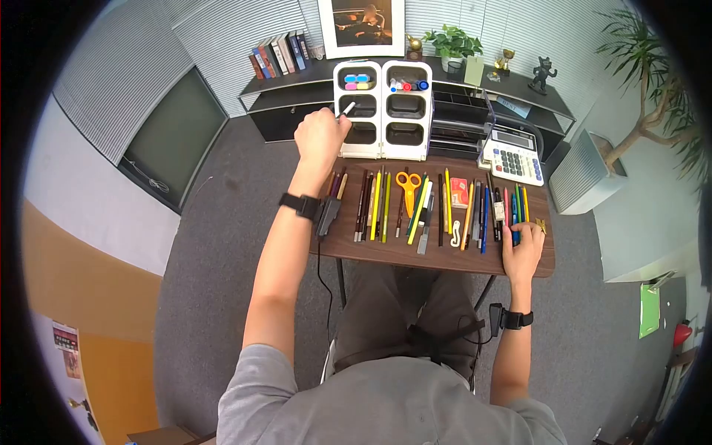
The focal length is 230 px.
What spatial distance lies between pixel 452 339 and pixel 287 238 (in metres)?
0.453

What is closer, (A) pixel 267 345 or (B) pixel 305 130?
(A) pixel 267 345

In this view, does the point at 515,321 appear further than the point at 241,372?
Yes

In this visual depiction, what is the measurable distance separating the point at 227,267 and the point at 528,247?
59.33 inches

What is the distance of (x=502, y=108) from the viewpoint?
3.611 feet

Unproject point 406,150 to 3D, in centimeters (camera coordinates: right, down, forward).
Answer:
(8.4, -19.2, 49.3)

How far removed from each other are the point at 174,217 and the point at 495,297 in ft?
7.861

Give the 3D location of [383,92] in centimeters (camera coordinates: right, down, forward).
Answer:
(3.0, -29.5, 40.7)

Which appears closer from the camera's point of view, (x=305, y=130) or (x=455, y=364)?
(x=305, y=130)

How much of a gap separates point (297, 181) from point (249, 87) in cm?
135.1

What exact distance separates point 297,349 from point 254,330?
94.2 centimetres

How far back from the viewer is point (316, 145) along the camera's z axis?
33.1cm

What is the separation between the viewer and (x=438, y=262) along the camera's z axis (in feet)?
1.414

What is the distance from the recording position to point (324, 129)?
1.081ft

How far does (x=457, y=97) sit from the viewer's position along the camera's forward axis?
1.267 m

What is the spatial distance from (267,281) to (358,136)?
0.423 m

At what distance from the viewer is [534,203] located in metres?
0.447

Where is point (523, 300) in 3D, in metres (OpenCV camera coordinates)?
(0.301, 0.129, 0.359)

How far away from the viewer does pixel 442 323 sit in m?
0.535

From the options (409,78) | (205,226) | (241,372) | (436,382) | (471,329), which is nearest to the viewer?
(241,372)

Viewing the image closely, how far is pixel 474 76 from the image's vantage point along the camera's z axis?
0.885 meters

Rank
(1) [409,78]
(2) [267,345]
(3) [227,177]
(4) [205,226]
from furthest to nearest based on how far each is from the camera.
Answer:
(3) [227,177]
(4) [205,226]
(1) [409,78]
(2) [267,345]

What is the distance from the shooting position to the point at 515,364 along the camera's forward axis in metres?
0.308
